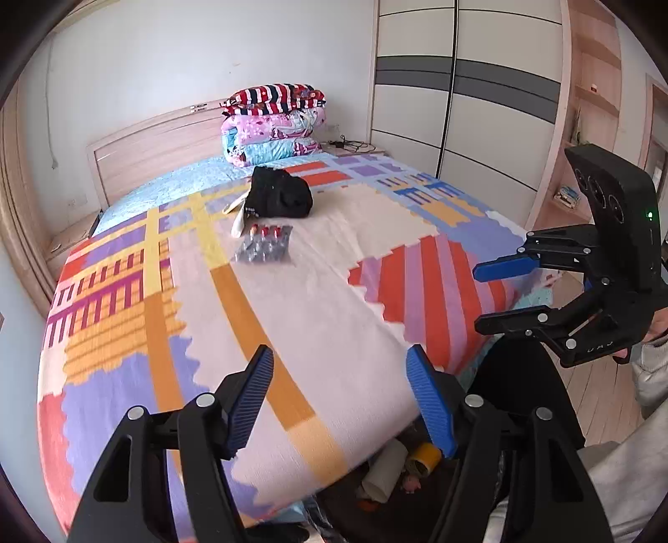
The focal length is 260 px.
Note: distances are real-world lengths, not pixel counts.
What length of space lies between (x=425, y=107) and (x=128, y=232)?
215.3 centimetres

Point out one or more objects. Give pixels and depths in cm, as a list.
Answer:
- colourful blanket [317,301]: 24.4 cm
- wardrobe [459,105]: 139.8 cm
- white tube [383,470]: 29.3 cm
- yellow roll [425,457]: 31.0 cm
- white wrapper [238,217]: 31.8 cm
- black cloth [280,193]: 31.7 cm

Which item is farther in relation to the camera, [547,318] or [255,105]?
[255,105]

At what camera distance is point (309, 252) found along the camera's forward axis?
0.298m

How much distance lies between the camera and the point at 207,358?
189 mm

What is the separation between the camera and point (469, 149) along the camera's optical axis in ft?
5.011

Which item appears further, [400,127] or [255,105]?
[400,127]

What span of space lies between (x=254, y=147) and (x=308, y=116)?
40.9 cm

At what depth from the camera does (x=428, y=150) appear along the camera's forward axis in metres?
1.816

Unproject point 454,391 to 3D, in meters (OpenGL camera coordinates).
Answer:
(0.041, -0.038, -0.081)

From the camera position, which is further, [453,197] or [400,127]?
[400,127]

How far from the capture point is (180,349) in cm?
19.1

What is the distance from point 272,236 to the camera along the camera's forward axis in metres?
0.317

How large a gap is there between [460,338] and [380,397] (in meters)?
0.099

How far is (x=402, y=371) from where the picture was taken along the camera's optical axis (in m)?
0.194

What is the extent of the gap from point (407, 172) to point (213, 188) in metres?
0.424

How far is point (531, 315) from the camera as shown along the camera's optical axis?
13.0 cm

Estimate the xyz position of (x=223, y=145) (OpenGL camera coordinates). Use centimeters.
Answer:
(-87.0, 103.7, -154.6)
